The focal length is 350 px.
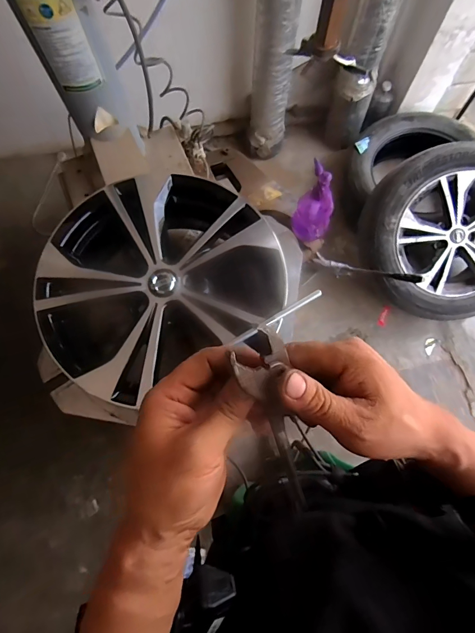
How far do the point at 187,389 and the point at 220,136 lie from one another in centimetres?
179.0

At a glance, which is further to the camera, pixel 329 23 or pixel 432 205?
pixel 432 205

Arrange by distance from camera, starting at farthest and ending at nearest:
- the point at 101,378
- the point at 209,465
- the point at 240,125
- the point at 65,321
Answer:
the point at 240,125 → the point at 65,321 → the point at 101,378 → the point at 209,465

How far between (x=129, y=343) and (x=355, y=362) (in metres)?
0.444

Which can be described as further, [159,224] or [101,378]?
[159,224]

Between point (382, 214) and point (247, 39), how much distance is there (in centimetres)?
83.6

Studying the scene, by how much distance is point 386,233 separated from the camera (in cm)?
123.3

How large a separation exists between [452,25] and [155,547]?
1.748m

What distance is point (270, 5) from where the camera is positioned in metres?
1.121

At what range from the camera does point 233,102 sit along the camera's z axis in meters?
1.591

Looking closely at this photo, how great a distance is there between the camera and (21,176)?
1518 millimetres

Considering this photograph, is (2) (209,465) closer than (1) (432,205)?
Yes

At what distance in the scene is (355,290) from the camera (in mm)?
1433

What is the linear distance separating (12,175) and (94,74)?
0.917 metres

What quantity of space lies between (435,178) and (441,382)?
2.539 feet

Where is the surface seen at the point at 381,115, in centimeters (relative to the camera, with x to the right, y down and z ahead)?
(68.6, -95.6, 167.9)

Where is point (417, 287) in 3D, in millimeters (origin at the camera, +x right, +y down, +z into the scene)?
(644, -105, 1261)

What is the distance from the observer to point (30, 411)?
1.368 meters

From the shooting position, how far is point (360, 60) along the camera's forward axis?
134.7 cm

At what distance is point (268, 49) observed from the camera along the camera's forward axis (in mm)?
1236

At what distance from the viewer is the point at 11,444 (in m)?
1.331

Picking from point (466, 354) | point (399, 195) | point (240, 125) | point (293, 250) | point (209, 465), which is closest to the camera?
point (209, 465)

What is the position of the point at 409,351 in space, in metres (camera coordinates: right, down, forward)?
(0.710, 0.145, 1.458)
